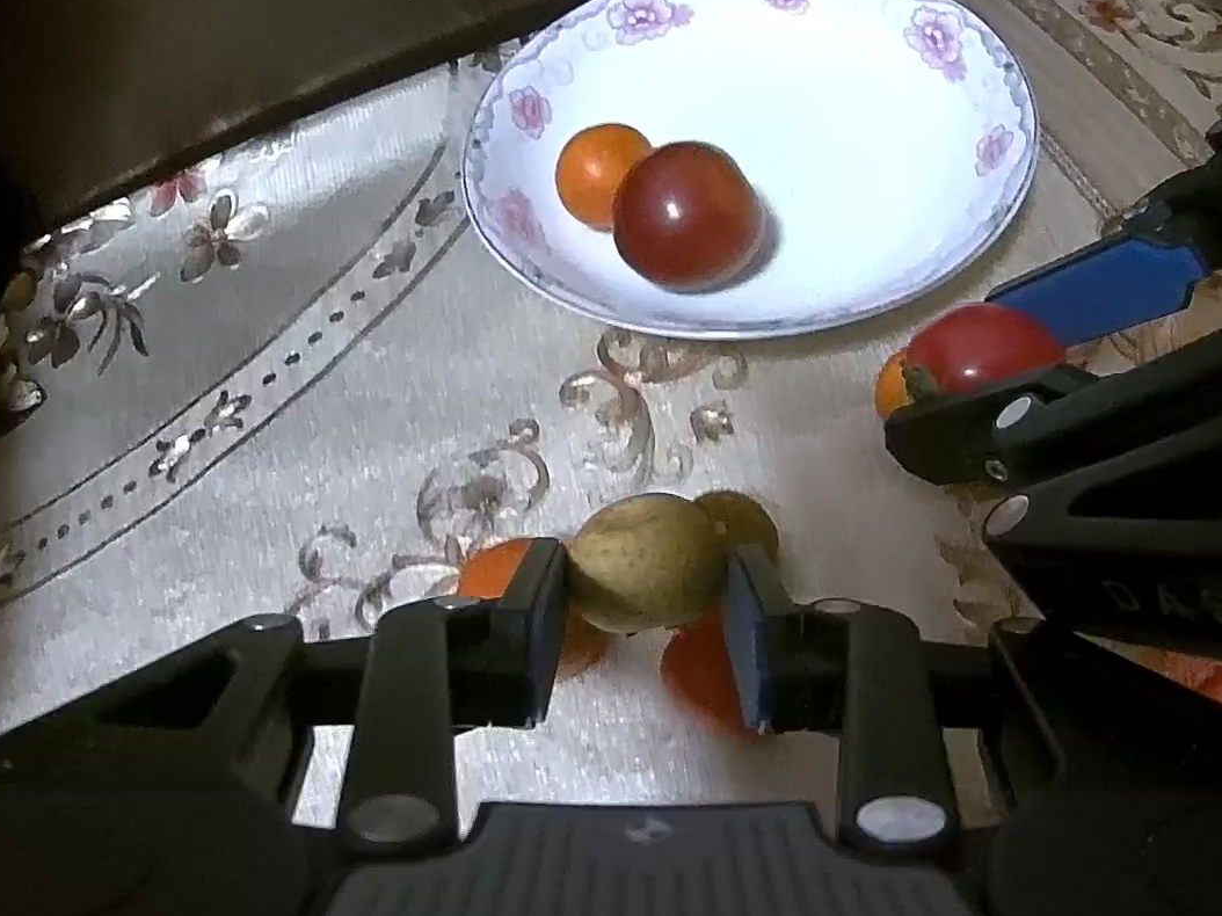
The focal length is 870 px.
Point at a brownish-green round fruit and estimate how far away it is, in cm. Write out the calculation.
Position in the image: (642, 562)
Endpoints: (635, 498), (659, 628)
Apparent size = √((659 − 635)² + (628 − 498)²) = 132 px
True size ≈ 2.2 cm
Depth = focal length × true size ÷ apparent size = 870 × 2.2 ÷ 132 = 14.5 cm
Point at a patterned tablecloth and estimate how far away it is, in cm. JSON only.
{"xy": [264, 394], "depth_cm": 26.0}
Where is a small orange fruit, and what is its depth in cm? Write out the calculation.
Position in the image: (595, 174)
Endpoints: (572, 214), (620, 124)
Apparent size = √((620 − 572)² + (214 − 124)²) = 102 px
True size ≈ 3.1 cm
Depth = focal length × true size ÷ apparent size = 870 × 3.1 ÷ 102 = 26.4 cm
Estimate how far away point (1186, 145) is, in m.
0.255
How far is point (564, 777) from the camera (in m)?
0.178
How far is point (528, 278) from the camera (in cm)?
22.6
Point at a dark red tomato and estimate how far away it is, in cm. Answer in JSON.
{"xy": [684, 216], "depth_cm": 22.1}
